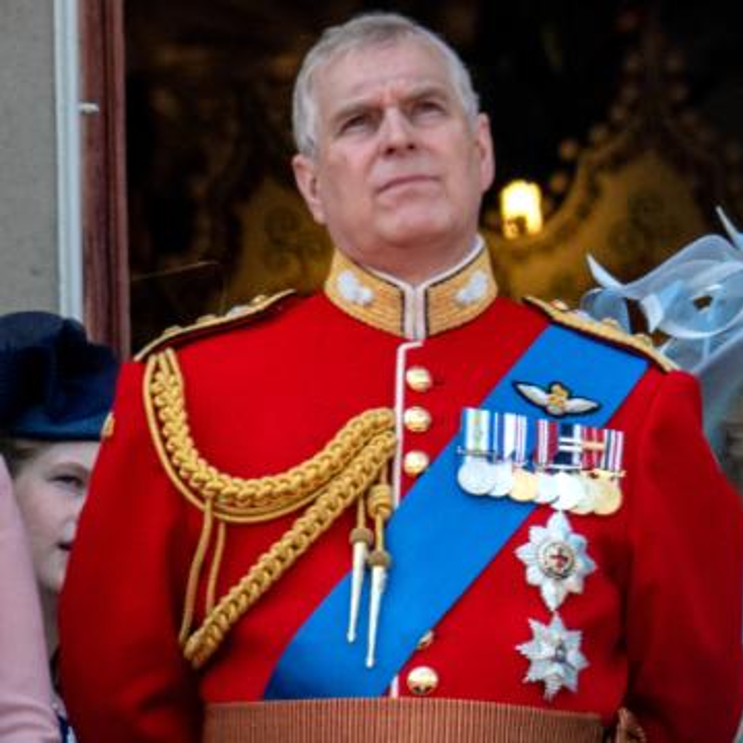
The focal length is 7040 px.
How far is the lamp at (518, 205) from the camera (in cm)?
1689.1
